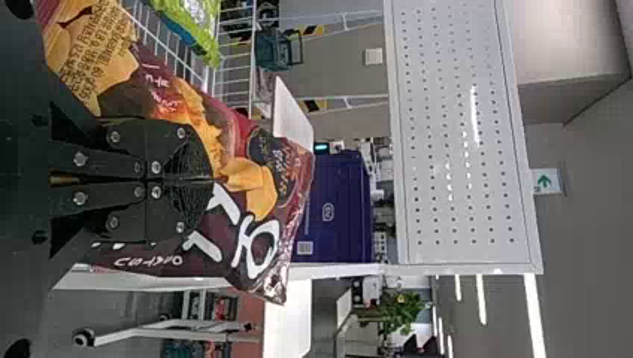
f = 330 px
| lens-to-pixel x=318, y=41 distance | 8.3 feet. |
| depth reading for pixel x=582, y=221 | 8.1 feet. |
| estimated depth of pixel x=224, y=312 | 6.4 feet. |
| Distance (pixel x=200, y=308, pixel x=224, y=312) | 0.6 feet. |
